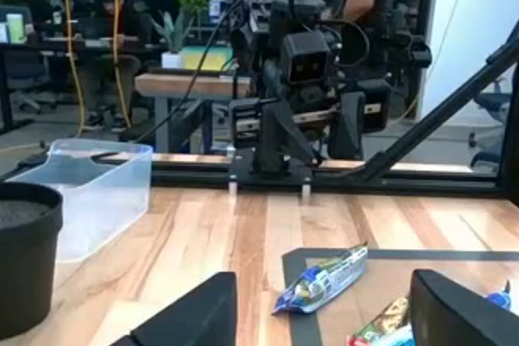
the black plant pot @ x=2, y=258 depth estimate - 37 centimeters
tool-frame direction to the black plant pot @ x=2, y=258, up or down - down
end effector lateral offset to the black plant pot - 21 centimeters to the left
